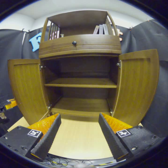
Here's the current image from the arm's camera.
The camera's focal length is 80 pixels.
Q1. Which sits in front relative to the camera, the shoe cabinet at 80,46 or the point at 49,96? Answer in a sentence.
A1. I'd say the shoe cabinet at 80,46.

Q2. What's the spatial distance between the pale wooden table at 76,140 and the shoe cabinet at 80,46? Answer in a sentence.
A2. I'd say 670 mm.

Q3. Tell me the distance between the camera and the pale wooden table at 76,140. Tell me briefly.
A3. Roughly 363 mm from the viewpoint.

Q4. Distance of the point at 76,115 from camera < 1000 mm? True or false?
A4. True.

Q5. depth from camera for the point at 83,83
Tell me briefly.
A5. Around 511 mm.

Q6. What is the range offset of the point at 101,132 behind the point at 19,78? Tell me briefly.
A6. 154 mm.

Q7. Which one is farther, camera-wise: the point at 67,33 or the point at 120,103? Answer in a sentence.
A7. It would be the point at 67,33.

